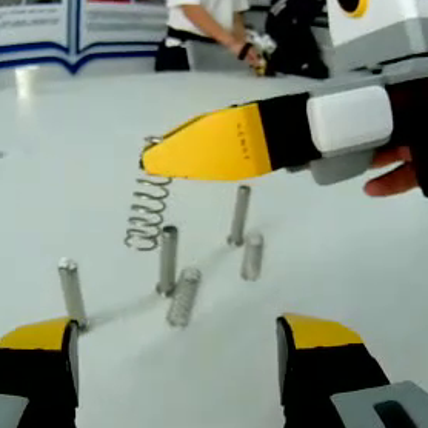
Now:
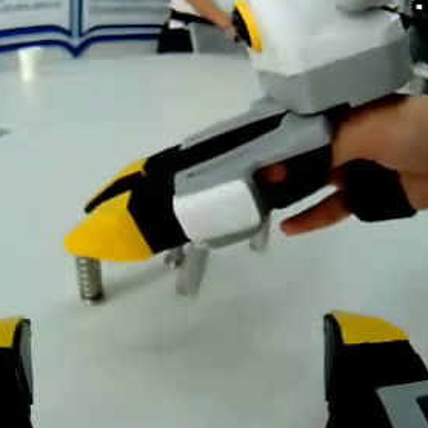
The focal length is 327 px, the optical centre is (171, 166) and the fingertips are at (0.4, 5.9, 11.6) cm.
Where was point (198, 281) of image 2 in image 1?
[187, 311]
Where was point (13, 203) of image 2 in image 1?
[8, 228]
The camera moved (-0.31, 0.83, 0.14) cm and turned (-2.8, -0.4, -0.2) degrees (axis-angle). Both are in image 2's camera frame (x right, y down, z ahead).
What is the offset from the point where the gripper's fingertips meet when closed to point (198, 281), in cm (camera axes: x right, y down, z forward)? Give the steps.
In image 1: (187, 311)
Lens distortion: large, but it mostly cancels out here
Corrected for the turn = (187, 311) rotated by (2.8, 0.4, 0.2) degrees = (188, 292)
Shift in y = 292 - 281 = 11 px
Pixels from centre = 292 - 166 = 126 px
Depth = (focal length · move down - pixels from centre · move ahead) / shift = (327 · 0.83 - 126 · 0.14) / 11 = (271.41 - 17.64) / 11 = 253.77 / 11 = 23.1 cm
Right of the camera ≈ 1.9 cm
Down from the camera ≈ 8.5 cm
From the fingertips = (right, down, depth) - fingertips = (1.9, 8.5, 23.1) - (0.4, 5.9, 11.6) = (1.5, 2.6, 11.5) cm
If I closed now, would that point be between the fingertips? no
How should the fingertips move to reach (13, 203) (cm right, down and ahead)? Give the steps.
In image 1: (8, 228)
Lens distortion: too large to triangulate
Depth by eye ≈ 29.7 cm
Right of the camera ≈ -15.8 cm
Down from the camera ≈ 3.7 cm
From the fingertips = (right, down, depth) - fingertips = (-15.8, 3.7, 29.7) - (0.4, 5.9, 11.6) = (-16.2, -2.2, 18.1) cm
If I closed now, would that point be between the fingertips? no
